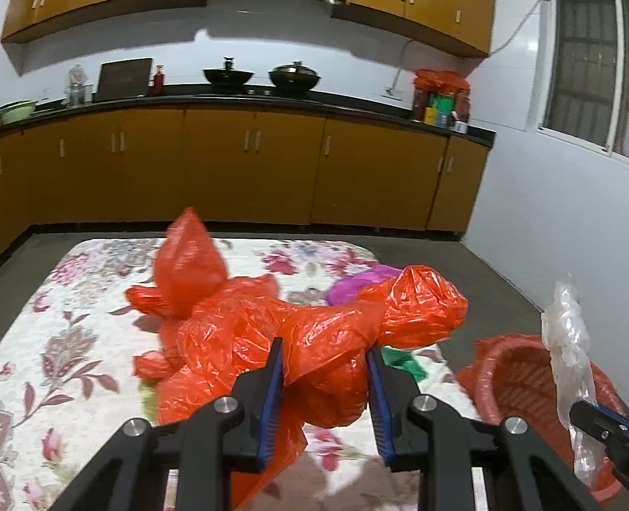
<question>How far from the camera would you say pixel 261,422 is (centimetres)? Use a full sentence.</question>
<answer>In this image, the depth of pixel 261,422 is roughly 6.8 cm.</answer>
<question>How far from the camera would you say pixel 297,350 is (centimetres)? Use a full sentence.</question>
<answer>In this image, the depth of pixel 297,350 is roughly 10.3 cm.</answer>
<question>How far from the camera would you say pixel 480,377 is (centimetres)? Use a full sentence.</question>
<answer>In this image, the depth of pixel 480,377 is roughly 29.5 cm.</answer>
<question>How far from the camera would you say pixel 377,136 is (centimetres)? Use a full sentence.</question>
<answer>In this image, the depth of pixel 377,136 is roughly 164.8 cm.</answer>
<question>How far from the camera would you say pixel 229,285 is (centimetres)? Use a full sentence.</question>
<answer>In this image, the depth of pixel 229,285 is roughly 27.8 cm.</answer>
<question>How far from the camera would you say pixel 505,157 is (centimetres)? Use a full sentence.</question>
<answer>In this image, the depth of pixel 505,157 is roughly 166.6 cm.</answer>
